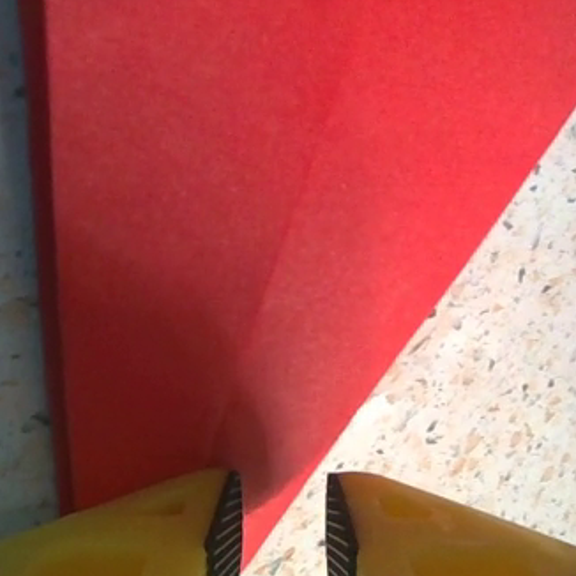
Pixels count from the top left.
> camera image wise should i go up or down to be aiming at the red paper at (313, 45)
In the gripper's camera frame, the direction toward the red paper is up.
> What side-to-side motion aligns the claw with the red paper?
Measured left/right from the fingertips, the red paper sits 0.3 cm to the right.
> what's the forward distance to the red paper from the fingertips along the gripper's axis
The along-axis distance from the fingertips to the red paper works out to 1.7 cm.
